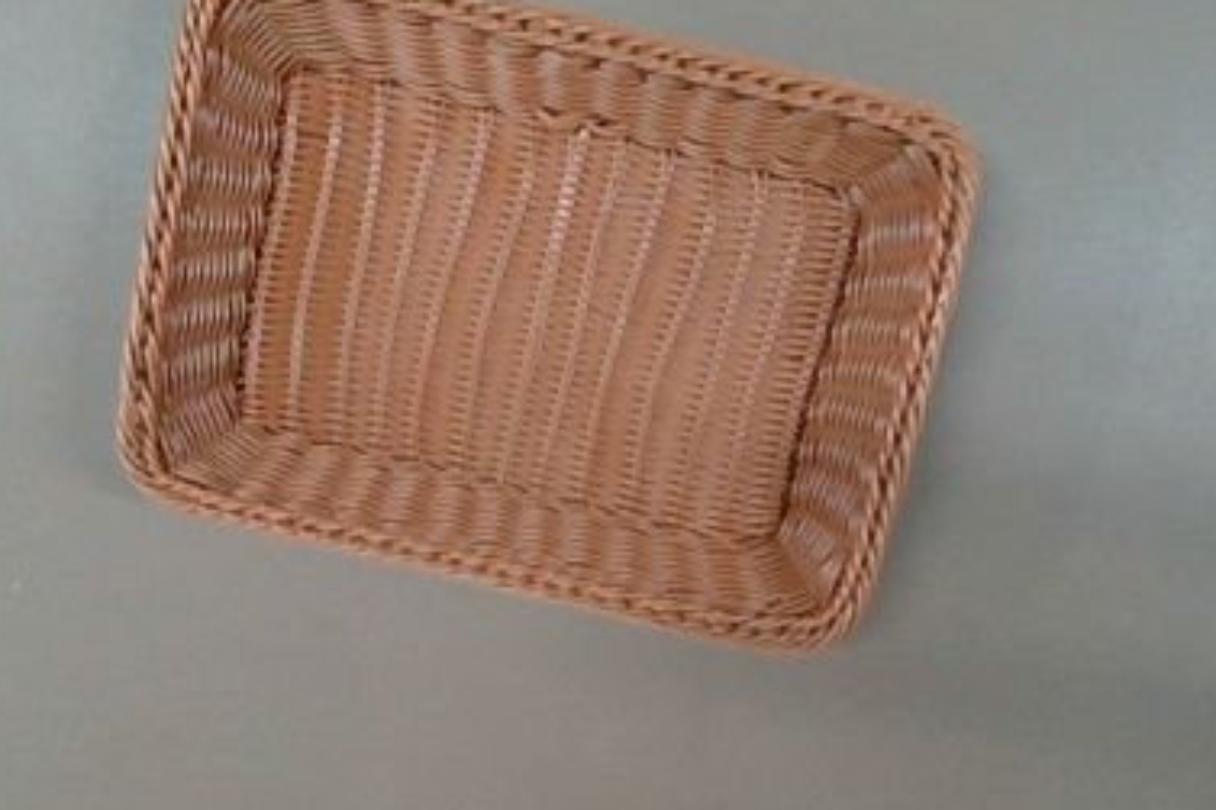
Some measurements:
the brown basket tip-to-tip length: 34.5 centimeters
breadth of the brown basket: 24.4 centimeters
